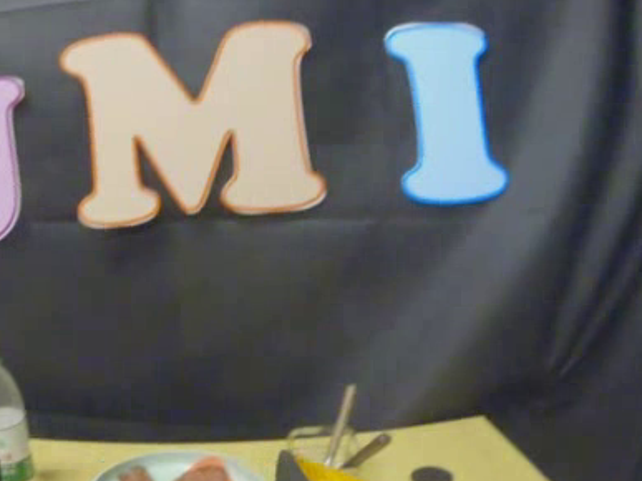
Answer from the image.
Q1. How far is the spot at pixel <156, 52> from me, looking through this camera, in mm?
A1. 670

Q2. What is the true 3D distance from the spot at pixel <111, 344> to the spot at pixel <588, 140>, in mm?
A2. 798

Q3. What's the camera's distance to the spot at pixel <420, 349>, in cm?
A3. 78.0

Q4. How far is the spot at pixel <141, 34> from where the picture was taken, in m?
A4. 0.663

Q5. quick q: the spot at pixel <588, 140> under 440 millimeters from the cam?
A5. no

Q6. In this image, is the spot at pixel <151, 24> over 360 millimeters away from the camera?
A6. yes

